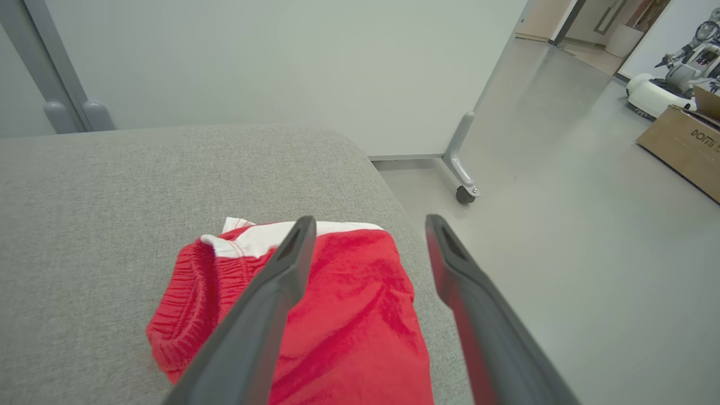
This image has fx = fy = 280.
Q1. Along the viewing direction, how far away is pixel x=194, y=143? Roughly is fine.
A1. 32cm

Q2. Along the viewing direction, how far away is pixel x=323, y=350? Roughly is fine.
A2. 17cm

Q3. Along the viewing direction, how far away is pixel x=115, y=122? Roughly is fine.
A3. 59cm

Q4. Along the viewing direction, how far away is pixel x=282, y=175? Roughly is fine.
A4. 32cm

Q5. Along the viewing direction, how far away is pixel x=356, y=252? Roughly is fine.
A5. 23cm

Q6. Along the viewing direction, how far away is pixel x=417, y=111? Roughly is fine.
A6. 82cm

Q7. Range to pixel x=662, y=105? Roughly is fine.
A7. 189cm

